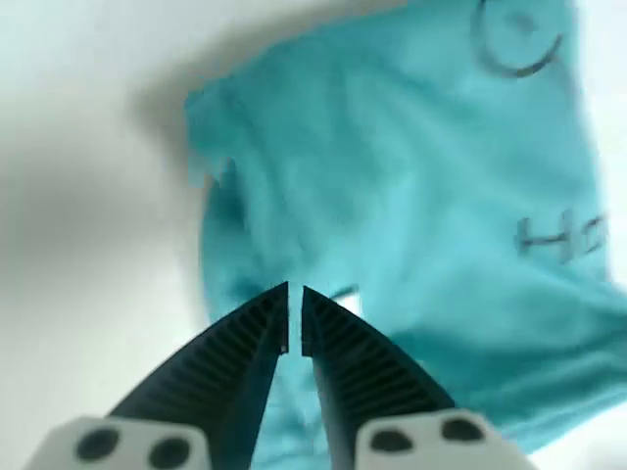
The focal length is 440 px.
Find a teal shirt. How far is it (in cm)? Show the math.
Pixel: (412, 195)
Edges: (202, 273), (602, 203)
Size in pixels = √((602 - 202)² + (273 - 203)²) = 406 px
True size ≈ 15.7 cm
Depth = focal length · true size / size in pixels = 440 · 15.7 / 406 = 17.0 cm
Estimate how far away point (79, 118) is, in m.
0.14
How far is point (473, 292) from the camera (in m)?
0.17
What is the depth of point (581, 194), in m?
0.17
